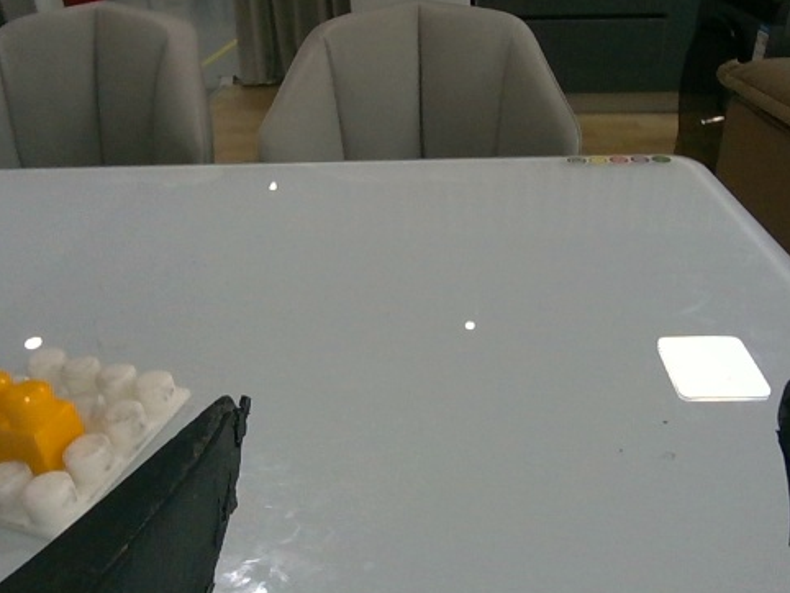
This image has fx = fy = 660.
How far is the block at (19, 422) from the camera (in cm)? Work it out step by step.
Actual size ≈ 5.0 cm
Edges: (10, 460), (32, 378)
Size in pixels = √((32 − 10)² + (460 − 378)²) = 85 px
Depth = focal length × actual size ÷ size in pixels = 660 × 5.0 ÷ 85 = 38.8 cm
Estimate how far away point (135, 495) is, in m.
0.08
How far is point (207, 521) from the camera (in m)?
0.09
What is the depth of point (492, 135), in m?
1.01
